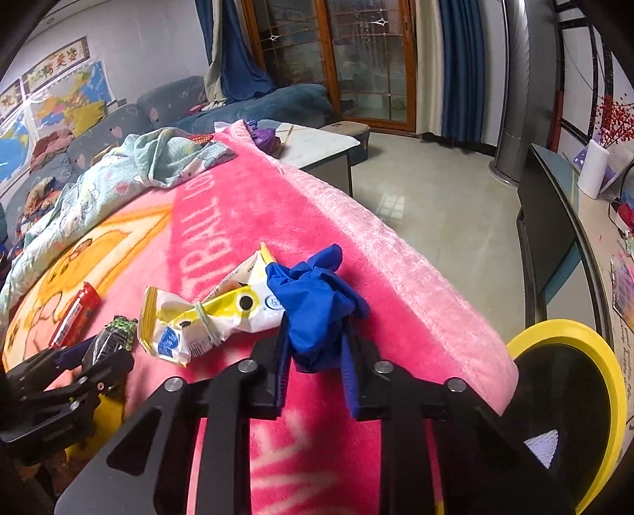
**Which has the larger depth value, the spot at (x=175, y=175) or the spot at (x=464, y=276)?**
spot at (x=464, y=276)

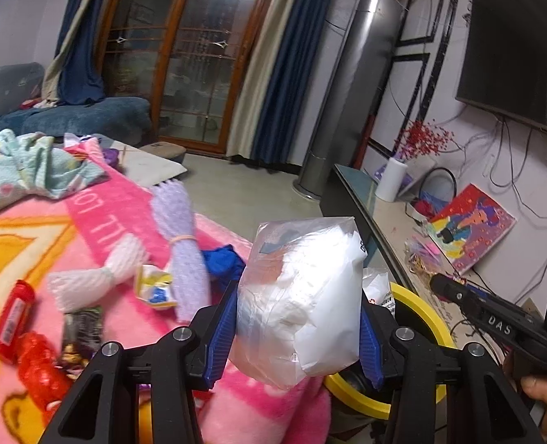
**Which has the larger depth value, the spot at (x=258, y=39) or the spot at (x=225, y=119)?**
spot at (x=225, y=119)

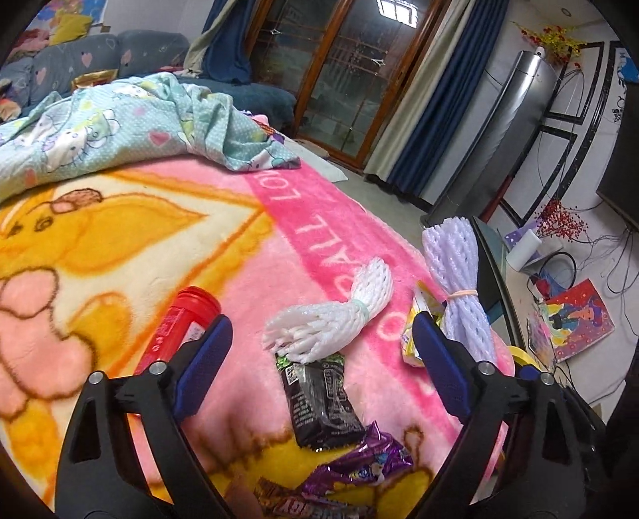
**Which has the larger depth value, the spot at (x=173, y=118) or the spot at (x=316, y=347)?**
spot at (x=173, y=118)

